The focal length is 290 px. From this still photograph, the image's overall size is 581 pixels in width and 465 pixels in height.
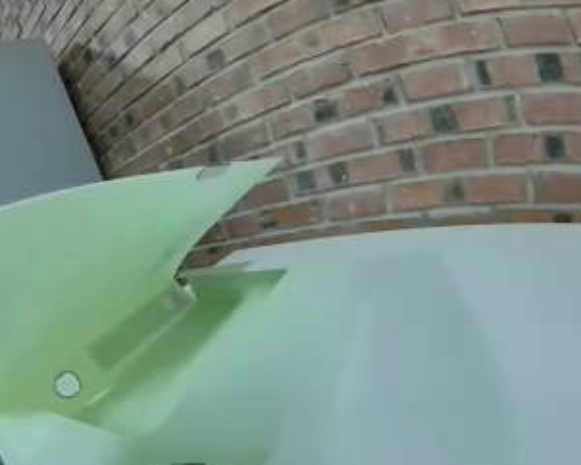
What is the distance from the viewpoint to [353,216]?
59.2 centimetres

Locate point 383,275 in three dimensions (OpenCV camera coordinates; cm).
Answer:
(11.9, 5.1, 38.5)

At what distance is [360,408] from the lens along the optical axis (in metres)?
0.18

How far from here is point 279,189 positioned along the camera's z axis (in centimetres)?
62.8

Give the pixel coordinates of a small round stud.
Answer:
[68,383]

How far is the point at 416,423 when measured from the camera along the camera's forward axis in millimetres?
164

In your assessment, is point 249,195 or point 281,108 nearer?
point 281,108

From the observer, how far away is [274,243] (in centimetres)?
67.2

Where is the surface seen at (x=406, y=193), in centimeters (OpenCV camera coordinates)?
(20.3, -7.3, 54.5)

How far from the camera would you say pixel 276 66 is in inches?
21.65

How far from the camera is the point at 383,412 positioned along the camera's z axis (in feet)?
0.58

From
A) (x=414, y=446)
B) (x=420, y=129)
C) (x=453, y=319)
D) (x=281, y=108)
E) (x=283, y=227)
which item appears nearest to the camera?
(x=414, y=446)

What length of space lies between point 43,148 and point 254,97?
1.681 ft

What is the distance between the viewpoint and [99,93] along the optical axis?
2.283 ft

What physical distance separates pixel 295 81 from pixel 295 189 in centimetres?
19.9

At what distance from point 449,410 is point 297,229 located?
494mm

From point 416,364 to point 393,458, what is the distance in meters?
0.09

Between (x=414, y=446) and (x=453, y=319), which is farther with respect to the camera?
(x=453, y=319)
